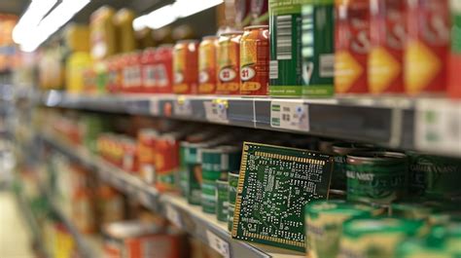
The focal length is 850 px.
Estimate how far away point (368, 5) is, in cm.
107.9
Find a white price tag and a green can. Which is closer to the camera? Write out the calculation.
White price tag: pixel (290, 115), depth ≈ 121.1 cm
Green can: pixel (216, 171), depth ≈ 158.4 cm
Depths: 121.1 < 158.4
Answer: white price tag
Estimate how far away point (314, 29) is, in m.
1.152
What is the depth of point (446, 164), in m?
1.225
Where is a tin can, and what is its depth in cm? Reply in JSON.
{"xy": [255, 60], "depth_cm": 138.5}
